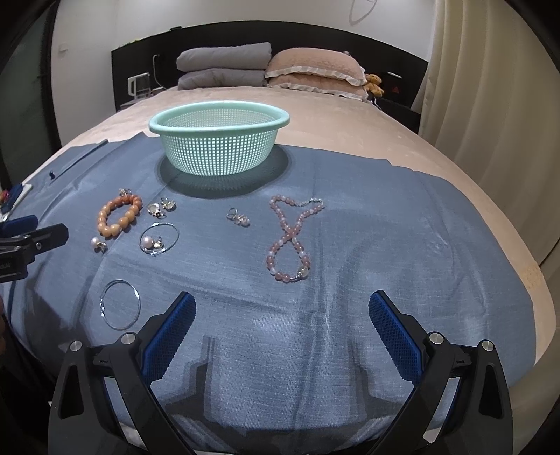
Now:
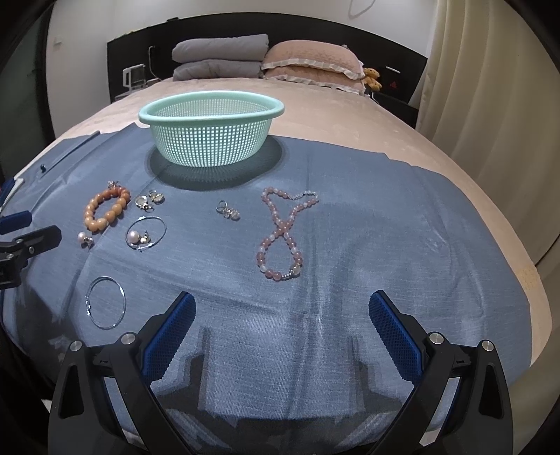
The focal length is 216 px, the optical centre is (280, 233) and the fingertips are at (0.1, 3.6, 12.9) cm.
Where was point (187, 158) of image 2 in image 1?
[196, 167]
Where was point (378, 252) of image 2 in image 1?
[383, 254]
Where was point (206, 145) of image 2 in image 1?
[216, 155]
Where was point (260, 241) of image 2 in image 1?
[270, 245]
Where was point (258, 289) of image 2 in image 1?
[269, 290]
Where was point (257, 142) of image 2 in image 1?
[264, 152]
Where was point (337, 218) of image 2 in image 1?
[343, 223]
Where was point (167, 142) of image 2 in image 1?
[178, 151]
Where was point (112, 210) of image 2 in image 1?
[126, 216]
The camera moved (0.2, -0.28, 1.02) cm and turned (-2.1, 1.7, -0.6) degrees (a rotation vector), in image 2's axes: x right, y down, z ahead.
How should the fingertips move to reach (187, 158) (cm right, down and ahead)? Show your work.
Match in image 1: (196, 167)
Lens distortion: too large to triangulate
Depth by eye ≈ 23.3 cm
Right of the camera ≈ -11.2 cm
Down from the camera ≈ -9.0 cm
Offset = (right, down, depth) - fingertips = (-11.2, -9.0, 23.3) - (0.1, 3.6, 12.9) = (-11.3, -12.6, 10.4) cm
Between the fingers? no
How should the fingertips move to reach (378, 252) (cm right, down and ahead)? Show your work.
Match in image 1: (383, 254)
Lens distortion: small
Without the rotation = (383, 254) rotated by (2.1, -1.7, 0.6) degrees = (375, 247)
Shift in y = 247 - 252 = -5 px, too small to triangulate
Depth by eye ≈ 19.3 cm
Right of the camera ≈ 9.6 cm
Down from the camera ≈ 1.9 cm
Offset = (right, down, depth) - fingertips = (9.6, 1.9, 19.3) - (0.1, 3.6, 12.9) = (9.5, -1.7, 6.4) cm
Between the fingers? no
